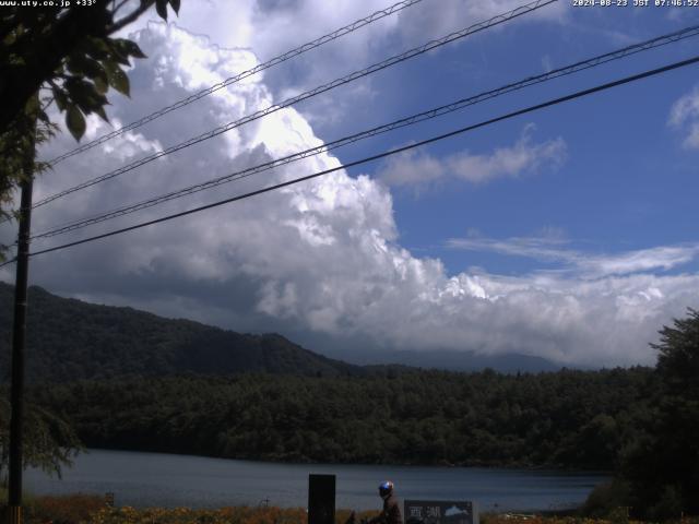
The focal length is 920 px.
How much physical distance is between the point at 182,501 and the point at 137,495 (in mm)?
5277

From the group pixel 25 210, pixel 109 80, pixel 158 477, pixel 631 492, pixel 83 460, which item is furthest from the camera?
pixel 83 460

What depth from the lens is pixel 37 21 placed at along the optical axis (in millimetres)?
4461

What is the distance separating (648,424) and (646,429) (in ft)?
0.76

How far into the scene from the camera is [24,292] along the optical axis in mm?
18391

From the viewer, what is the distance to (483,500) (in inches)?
1857

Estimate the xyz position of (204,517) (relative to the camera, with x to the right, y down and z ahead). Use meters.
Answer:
(-3.17, 5.61, 20.19)

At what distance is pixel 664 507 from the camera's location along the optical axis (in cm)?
2945

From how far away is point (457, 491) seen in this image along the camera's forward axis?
2039 inches

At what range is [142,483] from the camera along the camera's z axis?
164 feet

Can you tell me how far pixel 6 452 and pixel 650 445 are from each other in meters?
22.4

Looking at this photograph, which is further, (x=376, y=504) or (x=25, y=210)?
(x=376, y=504)

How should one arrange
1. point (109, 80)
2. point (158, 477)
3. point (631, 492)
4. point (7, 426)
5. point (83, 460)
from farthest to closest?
point (83, 460), point (158, 477), point (631, 492), point (7, 426), point (109, 80)

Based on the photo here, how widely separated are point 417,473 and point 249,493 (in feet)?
118

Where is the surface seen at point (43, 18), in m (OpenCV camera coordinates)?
(-1.53, -1.22, 4.61)

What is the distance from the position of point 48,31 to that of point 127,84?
46cm

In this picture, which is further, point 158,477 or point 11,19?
point 158,477

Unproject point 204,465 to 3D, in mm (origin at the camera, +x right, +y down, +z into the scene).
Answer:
(-11686, 16449, 74438)

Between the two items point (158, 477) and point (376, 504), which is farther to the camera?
point (158, 477)

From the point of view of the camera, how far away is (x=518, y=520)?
2145 cm

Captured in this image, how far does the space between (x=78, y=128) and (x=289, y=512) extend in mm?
18677

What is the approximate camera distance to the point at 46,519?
22328 millimetres

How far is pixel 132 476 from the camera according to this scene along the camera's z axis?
186 ft
